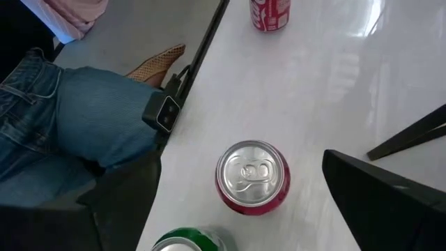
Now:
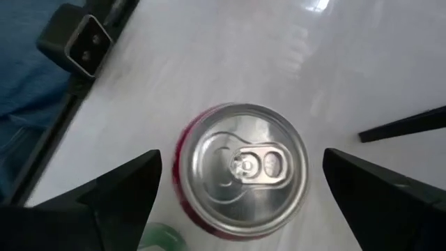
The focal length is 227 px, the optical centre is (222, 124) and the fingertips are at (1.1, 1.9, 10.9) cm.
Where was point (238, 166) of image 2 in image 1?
[245, 172]
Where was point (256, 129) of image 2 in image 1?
[254, 153]
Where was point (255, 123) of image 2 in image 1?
[254, 150]
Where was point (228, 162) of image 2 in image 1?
[240, 170]
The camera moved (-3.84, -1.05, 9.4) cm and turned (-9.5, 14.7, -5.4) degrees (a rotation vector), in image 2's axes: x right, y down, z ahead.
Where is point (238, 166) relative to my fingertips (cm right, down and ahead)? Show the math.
Same point in image 1: (245, 172)
Lens distortion: small
Corrected for the turn = (245, 172) rotated by (9.5, -14.7, 5.4) degrees = (184, 133)
Disparity in x = 184 - 238 = -54 px
Pixels from centre = 184 - 222 = -38 px
Depth = (focal length * move right - pixels from centre * move ahead) / disparity = (227 * (-3.84) - (-38) * 9.4) / (-54) = (-871.68 - (-357.2)) / (-54) = -514.48 / (-54) = 9.5 cm
Right of the camera = (x - centre x) * depth / focal length = (238 - 222) * 9.5 / 227 = 0.7 cm
Down from the camera = (y - centre y) * depth / focal length = (166 - 124) * 9.5 / 227 = 1.8 cm
From the fingertips = (right, down, depth) - fingertips = (0.7, 1.8, 9.5) - (1.1, 1.9, 10.9) = (-0.4, -0.1, -1.4) cm
If I closed now, would that point be between the fingertips? yes
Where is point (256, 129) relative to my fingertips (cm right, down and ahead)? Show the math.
Same point in image 1: (254, 153)
Lens distortion: small
Corrected for the turn = (254, 153) rotated by (9.5, -14.7, 5.4) degrees = (194, 115)
Disparity in x = 194 - 256 = -62 px
Pixels from centre = 194 - 222 = -28 px
Depth = (focal length * move right - pixels from centre * move ahead) / disparity = (227 * (-3.84) - (-28) * 9.4) / (-62) = (-871.68 - (-263.2)) / (-62) = -608.48 / (-62) = 9.8 cm
Right of the camera = (x - centre x) * depth / focal length = (256 - 222) * 9.8 / 227 = 1.5 cm
Down from the camera = (y - centre y) * depth / focal length = (129 - 124) * 9.8 / 227 = 0.2 cm
From the fingertips = (right, down, depth) - fingertips = (1.5, 0.2, 9.8) - (1.1, 1.9, 10.9) = (0.4, -1.7, -1.1) cm
If I closed now, would that point be between the fingertips? no
